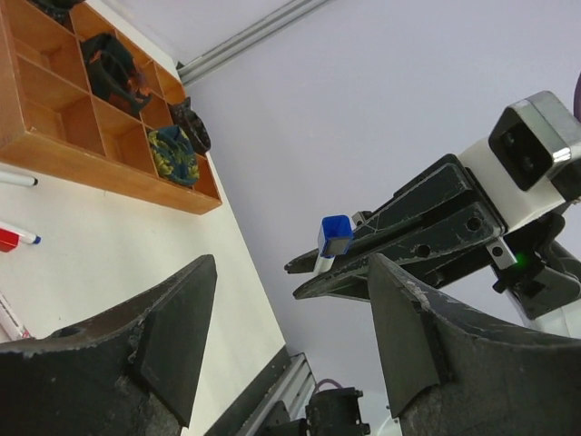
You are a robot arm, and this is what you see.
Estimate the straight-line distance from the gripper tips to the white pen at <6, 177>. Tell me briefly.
Looks like 295 mm.
